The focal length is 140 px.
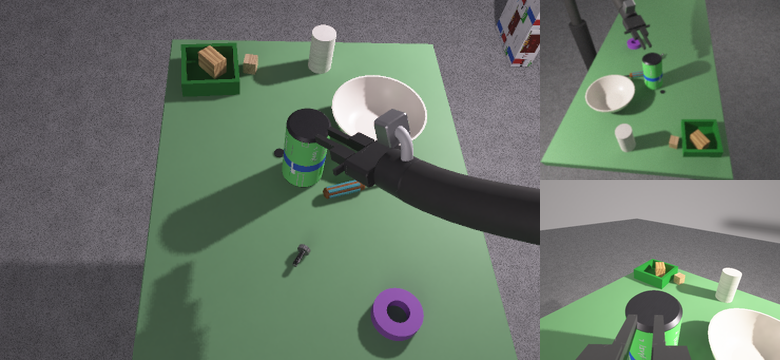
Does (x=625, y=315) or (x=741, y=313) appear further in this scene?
(x=741, y=313)

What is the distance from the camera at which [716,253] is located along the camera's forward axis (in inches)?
104.17

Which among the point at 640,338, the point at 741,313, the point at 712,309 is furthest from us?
the point at 712,309

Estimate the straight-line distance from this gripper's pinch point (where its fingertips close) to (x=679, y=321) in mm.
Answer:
44

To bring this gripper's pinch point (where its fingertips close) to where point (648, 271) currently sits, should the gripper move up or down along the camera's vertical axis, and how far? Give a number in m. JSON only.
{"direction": "up", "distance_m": 0.038}

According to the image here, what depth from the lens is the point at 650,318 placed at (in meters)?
0.14

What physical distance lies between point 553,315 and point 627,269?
1.65 meters

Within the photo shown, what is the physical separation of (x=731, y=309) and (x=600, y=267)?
1950 mm

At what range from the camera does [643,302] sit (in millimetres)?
163

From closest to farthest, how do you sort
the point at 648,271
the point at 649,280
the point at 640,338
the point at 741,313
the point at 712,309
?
the point at 640,338 → the point at 741,313 → the point at 712,309 → the point at 649,280 → the point at 648,271

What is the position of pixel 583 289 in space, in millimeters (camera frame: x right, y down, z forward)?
(-825, 213, 1485)

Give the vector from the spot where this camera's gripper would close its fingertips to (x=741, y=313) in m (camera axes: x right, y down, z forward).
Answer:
(0.167, 0.038, 0.143)

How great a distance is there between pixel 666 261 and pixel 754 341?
2004 millimetres

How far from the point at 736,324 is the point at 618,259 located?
6.990ft

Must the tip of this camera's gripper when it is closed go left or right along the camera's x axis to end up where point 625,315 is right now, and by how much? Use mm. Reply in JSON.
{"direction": "left", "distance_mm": 24}

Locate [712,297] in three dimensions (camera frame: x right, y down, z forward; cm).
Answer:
(14.1, 7.3, 37.1)

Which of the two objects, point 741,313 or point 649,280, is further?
point 649,280

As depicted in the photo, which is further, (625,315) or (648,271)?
(648,271)

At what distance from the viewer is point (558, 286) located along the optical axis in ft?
4.97

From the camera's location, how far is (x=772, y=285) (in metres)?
1.74

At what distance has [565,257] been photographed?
2168mm

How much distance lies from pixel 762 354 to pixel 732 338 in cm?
4.8

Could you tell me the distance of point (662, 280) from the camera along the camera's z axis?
382 millimetres

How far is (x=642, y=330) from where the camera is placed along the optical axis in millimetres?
133

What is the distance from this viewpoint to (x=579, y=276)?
172.0 cm

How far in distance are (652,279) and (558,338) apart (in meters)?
0.24

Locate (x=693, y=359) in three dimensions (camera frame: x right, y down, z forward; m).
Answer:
(0.055, 0.146, 0.226)
